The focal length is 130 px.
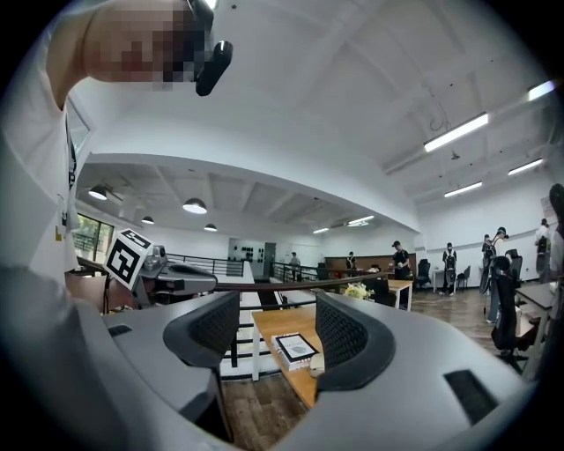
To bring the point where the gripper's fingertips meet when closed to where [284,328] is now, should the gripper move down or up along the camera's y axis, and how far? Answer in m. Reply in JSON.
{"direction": "down", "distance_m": 0.665}

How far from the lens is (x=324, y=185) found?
1764 mm

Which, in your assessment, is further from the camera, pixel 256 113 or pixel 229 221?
pixel 229 221

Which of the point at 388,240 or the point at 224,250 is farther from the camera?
the point at 224,250

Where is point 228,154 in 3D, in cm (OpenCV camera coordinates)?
(-56.7, -77.1, 128.5)

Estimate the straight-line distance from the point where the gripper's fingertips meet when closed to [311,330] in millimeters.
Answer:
969

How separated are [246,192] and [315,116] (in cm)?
339.7

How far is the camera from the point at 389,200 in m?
2.704

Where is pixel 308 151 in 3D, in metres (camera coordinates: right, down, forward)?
(0.417, -1.130, 1.834)

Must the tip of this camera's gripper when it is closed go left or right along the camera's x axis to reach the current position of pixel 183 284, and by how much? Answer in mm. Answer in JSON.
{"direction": "left", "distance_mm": 158}

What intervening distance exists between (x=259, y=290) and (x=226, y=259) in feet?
18.903

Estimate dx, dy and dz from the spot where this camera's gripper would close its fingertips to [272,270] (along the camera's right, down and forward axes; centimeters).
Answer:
(-45.2, 239.8, 689.9)

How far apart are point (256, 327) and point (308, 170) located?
73.98 inches

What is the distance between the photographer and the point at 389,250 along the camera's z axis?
4520mm

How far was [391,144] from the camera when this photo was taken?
217.7cm

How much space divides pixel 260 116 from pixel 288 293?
5672mm

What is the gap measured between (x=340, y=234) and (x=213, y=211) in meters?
6.533

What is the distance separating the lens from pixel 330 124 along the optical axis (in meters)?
2.096

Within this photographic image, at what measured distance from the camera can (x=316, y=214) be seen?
608.1 centimetres

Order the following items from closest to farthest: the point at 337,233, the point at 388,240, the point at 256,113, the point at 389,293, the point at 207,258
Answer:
the point at 389,293, the point at 256,113, the point at 388,240, the point at 207,258, the point at 337,233

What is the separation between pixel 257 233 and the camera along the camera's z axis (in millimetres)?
6941

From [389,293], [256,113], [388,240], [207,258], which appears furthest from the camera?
[207,258]

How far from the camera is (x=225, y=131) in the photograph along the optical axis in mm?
1341

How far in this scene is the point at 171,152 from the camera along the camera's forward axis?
3.395 feet

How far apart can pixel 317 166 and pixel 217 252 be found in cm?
602.7

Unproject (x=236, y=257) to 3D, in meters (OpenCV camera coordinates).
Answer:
(-2.365, 1.693, 6.765)

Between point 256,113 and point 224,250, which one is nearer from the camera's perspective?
point 256,113
